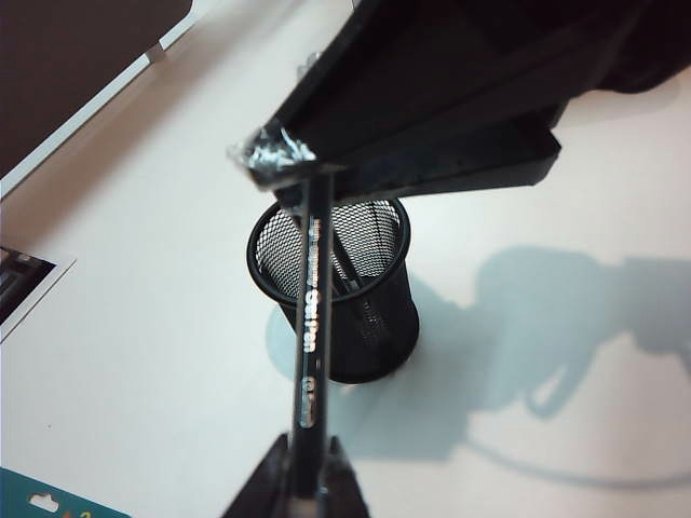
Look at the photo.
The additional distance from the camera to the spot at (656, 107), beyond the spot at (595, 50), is 32.8 centimeters.
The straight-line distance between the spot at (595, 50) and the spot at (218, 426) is 29.7 centimeters.
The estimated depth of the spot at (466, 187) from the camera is 14.8 centimeters.
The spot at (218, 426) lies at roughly 31.5 centimeters from the camera.
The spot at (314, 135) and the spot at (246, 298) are 27.1 centimeters apart.
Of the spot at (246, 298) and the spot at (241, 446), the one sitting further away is the spot at (246, 298).
